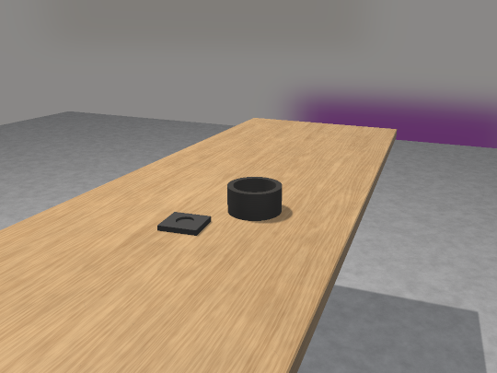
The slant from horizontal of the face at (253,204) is 90°.
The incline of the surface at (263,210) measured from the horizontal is 90°.
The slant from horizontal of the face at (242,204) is 90°.
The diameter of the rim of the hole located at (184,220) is 3 cm.
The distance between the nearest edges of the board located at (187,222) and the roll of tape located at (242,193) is 4 cm.
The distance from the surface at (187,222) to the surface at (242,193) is 10 cm.
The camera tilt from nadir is 71°.
